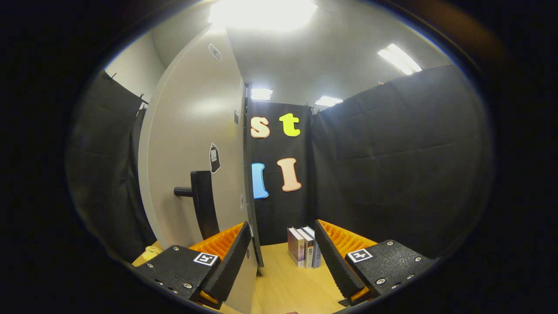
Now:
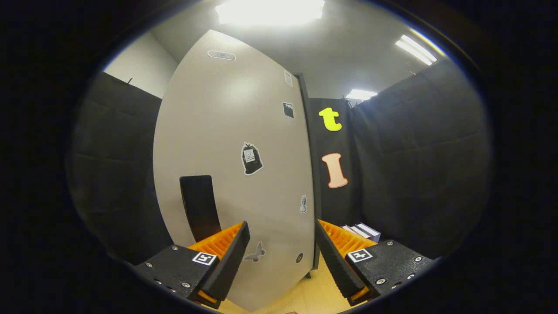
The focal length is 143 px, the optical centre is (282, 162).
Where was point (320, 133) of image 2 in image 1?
[278, 138]
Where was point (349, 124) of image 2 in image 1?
[308, 131]
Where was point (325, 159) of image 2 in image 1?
[280, 163]
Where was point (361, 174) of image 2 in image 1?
[316, 179]
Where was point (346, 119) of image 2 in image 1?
[306, 125]
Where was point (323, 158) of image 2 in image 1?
[278, 162]
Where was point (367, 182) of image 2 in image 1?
[321, 187]
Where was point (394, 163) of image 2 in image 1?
[349, 169]
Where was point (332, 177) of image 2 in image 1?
[286, 180]
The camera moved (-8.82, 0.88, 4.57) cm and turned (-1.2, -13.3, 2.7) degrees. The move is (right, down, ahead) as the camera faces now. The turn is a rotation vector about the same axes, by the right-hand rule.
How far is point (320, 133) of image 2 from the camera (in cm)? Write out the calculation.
Match in image 1: (278, 138)
Lens distortion: too large to triangulate
Estimated depth ≈ 114.6 cm
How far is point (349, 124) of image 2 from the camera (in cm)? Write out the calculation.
Match in image 1: (308, 131)
Lens distortion: too large to triangulate
Estimated depth ≈ 116.8 cm
